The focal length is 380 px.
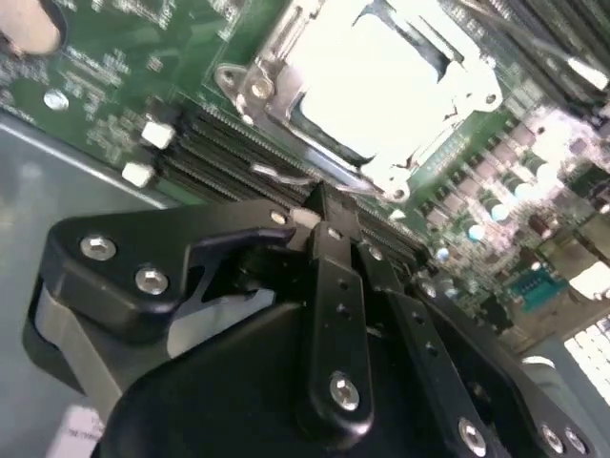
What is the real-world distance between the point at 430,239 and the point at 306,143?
0.088 meters

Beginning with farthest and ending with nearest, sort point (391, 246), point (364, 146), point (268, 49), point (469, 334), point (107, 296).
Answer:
point (391, 246) → point (364, 146) → point (268, 49) → point (469, 334) → point (107, 296)

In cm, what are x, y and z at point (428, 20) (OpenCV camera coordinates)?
(4.7, -7.7, 14.0)

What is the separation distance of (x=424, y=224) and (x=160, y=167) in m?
0.131

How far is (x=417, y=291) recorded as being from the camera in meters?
0.117

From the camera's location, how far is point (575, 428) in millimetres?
86

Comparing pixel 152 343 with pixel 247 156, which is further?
pixel 247 156

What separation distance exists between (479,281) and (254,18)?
0.606ft

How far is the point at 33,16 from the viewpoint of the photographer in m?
0.129

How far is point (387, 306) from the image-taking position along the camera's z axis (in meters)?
0.100

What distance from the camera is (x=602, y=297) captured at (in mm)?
193

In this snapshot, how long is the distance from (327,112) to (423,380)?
10.9 cm

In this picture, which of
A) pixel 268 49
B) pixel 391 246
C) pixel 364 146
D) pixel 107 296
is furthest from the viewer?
pixel 391 246

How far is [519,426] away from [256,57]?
139 mm

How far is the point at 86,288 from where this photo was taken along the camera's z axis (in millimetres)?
68

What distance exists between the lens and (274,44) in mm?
139

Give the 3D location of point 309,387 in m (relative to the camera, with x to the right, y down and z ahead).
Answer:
(0.001, 0.027, 0.063)

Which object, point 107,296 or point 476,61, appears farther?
point 476,61

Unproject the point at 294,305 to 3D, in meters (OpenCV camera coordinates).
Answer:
(-0.002, 0.019, 0.092)

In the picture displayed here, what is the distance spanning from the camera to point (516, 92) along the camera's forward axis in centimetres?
15.9

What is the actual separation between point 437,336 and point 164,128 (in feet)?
0.389

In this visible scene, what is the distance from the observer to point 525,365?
20.3cm

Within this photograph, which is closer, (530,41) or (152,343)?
(152,343)
